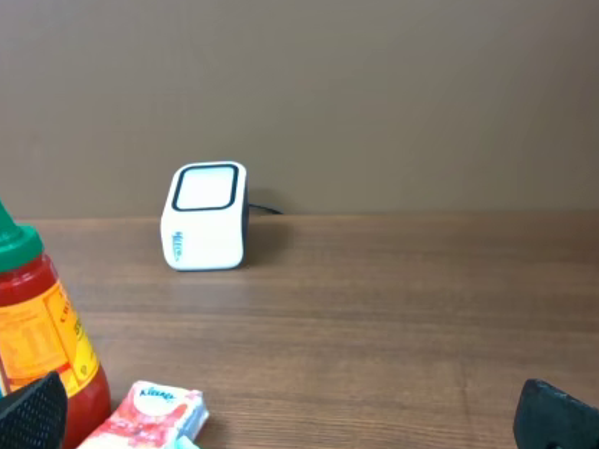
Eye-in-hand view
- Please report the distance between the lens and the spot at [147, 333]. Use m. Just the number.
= 0.421
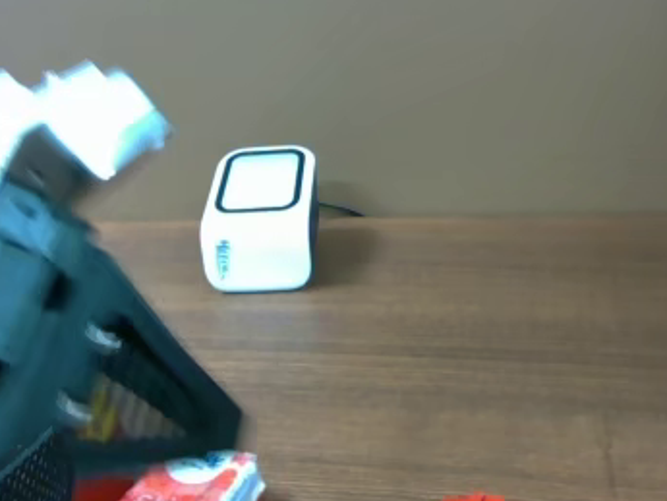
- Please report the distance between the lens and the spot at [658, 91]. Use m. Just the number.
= 0.525
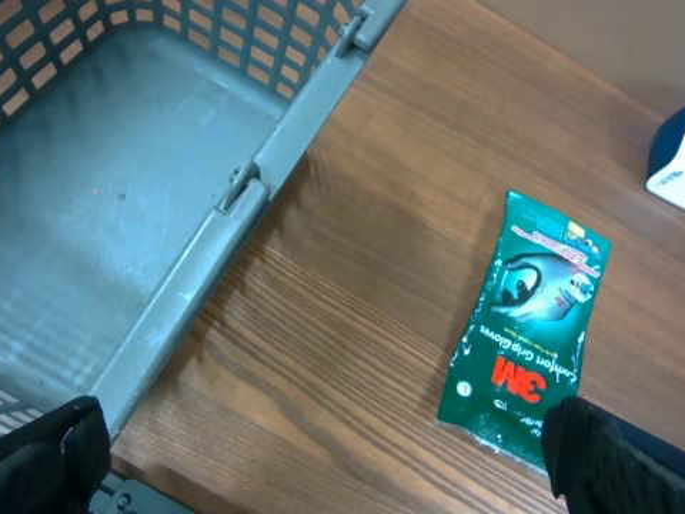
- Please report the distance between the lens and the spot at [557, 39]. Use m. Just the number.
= 0.679
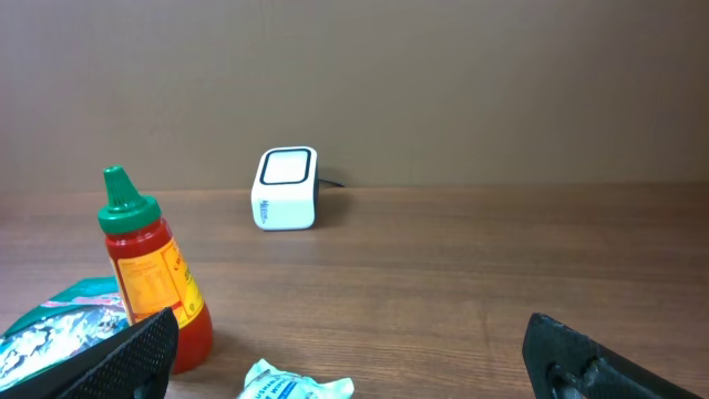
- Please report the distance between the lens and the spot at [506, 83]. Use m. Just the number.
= 0.527
